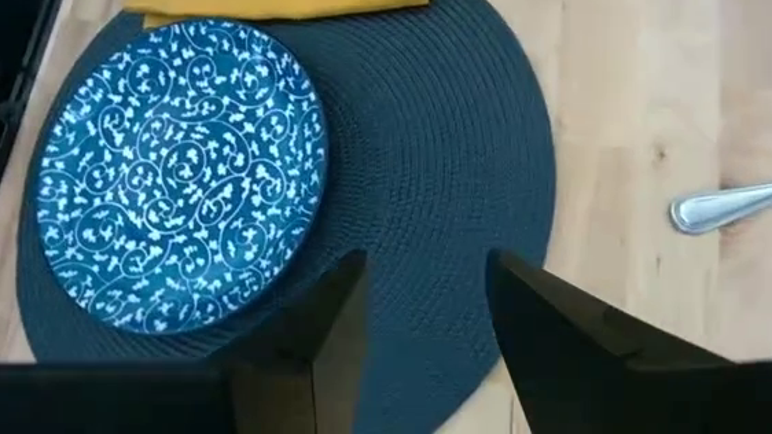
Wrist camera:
Would the blue-white patterned dish at pixel (184,158) survive a crop that discards the left half of the image?
=> no
If this photo were flipped top to bottom, which half would the cutlery handle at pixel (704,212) appear in, left or right?
=> right
